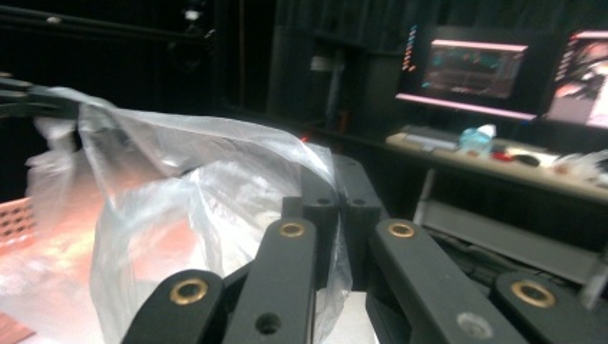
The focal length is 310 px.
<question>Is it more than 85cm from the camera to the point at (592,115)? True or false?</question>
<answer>True.</answer>
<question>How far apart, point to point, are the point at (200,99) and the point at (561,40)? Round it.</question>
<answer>161cm.</answer>
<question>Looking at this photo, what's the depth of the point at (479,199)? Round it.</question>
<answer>151cm.</answer>
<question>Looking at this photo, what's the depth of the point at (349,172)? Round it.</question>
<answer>10cm.</answer>
